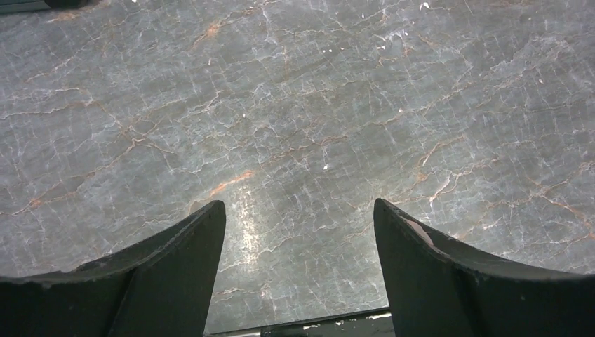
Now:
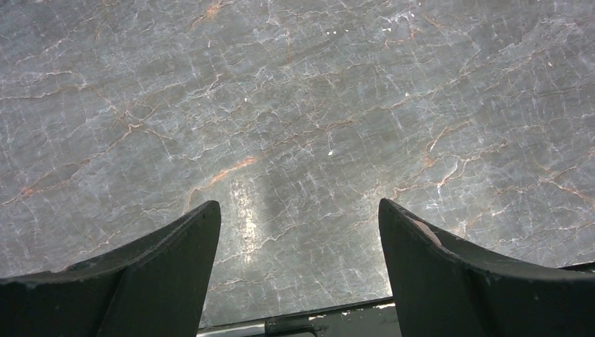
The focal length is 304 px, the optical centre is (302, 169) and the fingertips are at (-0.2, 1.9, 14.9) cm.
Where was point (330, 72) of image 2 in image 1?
[325, 89]
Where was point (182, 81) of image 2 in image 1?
[183, 98]
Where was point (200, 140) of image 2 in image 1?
[200, 154]
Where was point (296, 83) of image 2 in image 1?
[292, 99]
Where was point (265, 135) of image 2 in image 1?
[262, 149]
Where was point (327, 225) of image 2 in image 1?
[321, 237]
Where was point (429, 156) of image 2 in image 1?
[422, 171]
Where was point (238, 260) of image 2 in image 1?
[235, 270]
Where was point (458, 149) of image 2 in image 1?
[450, 164]
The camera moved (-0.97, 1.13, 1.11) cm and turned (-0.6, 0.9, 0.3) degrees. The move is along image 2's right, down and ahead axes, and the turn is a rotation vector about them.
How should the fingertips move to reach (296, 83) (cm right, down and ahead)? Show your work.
In image 1: (292, 99)
Lens distortion: small
Without the rotation = (292, 99) rotated by (0.6, -0.9, -0.3) degrees = (287, 96)
Disparity in y = 96 - 83 = 13 px
Pixels from centre = 96 - 169 = -73 px
Depth = (focal length * move down - pixels from centre * move ahead) / disparity = (304 * 1.13 - (-73) * 1.11) / 13 = (343.52 - (-81.03)) / 13 = 424.55 / 13 = 32.7 cm
Right of the camera = (x - centre x) * depth / focal length = (296 - 302) * 32.7 / 304 = -0.6 cm
Down from the camera = (y - centre y) * depth / focal length = (83 - 169) * 32.7 / 304 = -9.3 cm
From the fingertips = (right, down, depth) - fingertips = (-0.6, -9.3, 32.7) - (-0.2, 1.9, 14.9) = (-0.4, -11.2, 17.8) cm
Between the fingers? no
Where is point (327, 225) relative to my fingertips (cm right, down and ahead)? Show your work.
In image 1: (321, 237)
Lens distortion: small
Without the rotation = (321, 237) rotated by (0.6, -0.9, -0.3) degrees = (317, 234)
Disparity in x = 317 - 327 = -10 px
Pixels from centre = 317 - 302 = 15 px
Depth = (focal length * move right - pixels from centre * move ahead) / disparity = (304 * (-0.97) - 15 * 1.11) / (-10) = (-294.88 - 16.65) / (-10) = -311.53 / (-10) = 31.2 cm
Right of the camera = (x - centre x) * depth / focal length = (327 - 302) * 31.2 / 304 = 2.6 cm
Down from the camera = (y - centre y) * depth / focal length = (225 - 169) * 31.2 / 304 = 5.7 cm
From the fingertips = (right, down, depth) - fingertips = (2.6, 5.7, 31.2) - (-0.2, 1.9, 14.9) = (2.8, 3.8, 16.3) cm
Between the fingers? no
